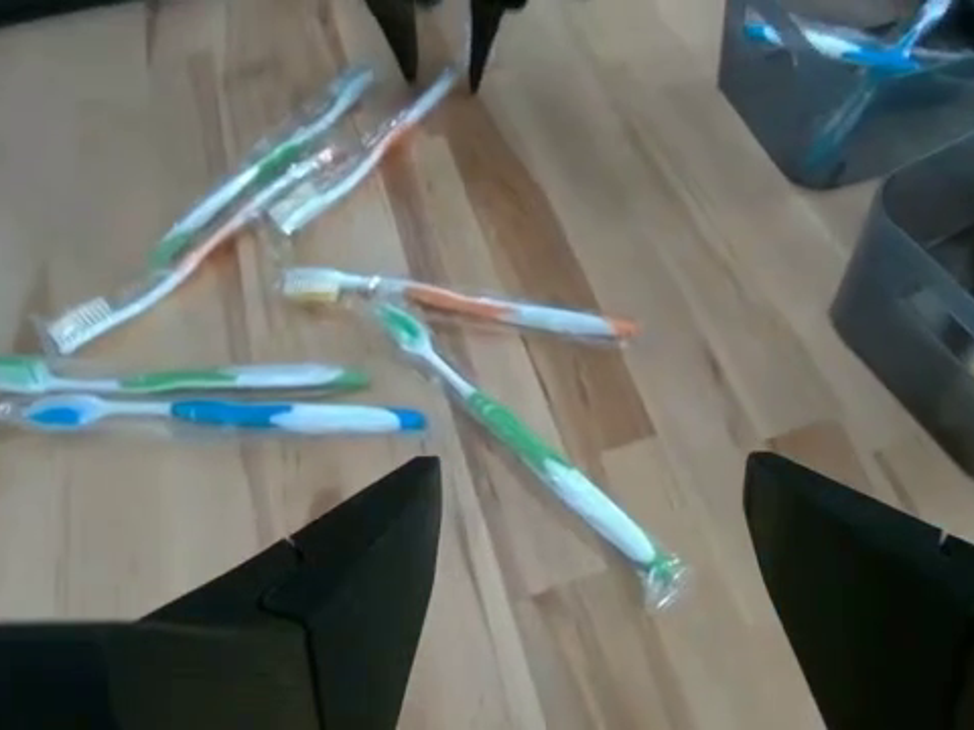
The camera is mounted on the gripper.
Suppose the white-and-blue toothbrush seen at (53, 412) stays put and the gripper edges right from the camera's view. Does the gap between them shrink? Answer: no
Suppose two grippers wait at opposite side edges of the image. Which one, left or right, has the longer reach to the green-handled toothbrush seen at (13, 374)? Answer: right
Gripper's leading side when heading for the white-and-blue toothbrush seen at (53, 412), camera view: left or right? Answer: left
